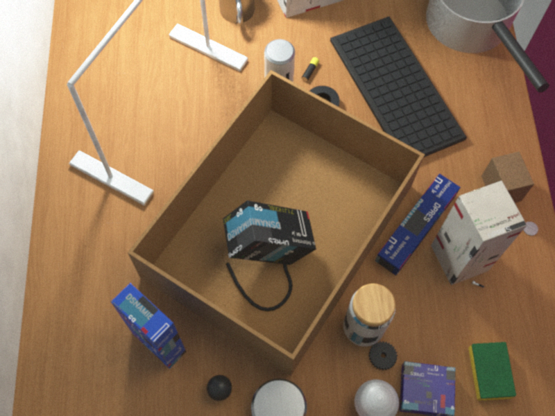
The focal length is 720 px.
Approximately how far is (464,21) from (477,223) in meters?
0.469

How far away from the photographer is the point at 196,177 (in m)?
1.184

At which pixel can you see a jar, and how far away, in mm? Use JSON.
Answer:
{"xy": [369, 315], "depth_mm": 1056}

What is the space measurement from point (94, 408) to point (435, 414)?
529mm

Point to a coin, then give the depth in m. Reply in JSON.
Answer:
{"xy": [531, 229], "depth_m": 1.257}

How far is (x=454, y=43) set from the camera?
1.395 metres

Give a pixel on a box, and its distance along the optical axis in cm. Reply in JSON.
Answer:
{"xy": [509, 175], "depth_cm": 122.2}

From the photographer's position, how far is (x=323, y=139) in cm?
132.3

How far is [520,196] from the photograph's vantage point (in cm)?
125.6

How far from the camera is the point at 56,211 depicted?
1.262 metres

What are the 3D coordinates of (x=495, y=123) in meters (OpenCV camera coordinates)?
(0.406, -0.158, 1.346)

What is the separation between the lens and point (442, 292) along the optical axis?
3.971ft

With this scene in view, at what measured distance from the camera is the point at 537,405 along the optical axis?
44.73 inches

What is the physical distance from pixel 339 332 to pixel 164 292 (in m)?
0.295

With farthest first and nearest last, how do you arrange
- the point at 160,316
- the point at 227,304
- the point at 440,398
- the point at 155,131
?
the point at 155,131, the point at 227,304, the point at 440,398, the point at 160,316

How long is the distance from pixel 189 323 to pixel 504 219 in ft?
1.708

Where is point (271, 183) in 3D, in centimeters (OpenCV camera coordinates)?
(-1.0, -4.4, 128.6)

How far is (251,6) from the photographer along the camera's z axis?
4.626 ft

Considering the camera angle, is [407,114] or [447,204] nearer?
[447,204]

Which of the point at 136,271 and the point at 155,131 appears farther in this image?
the point at 155,131
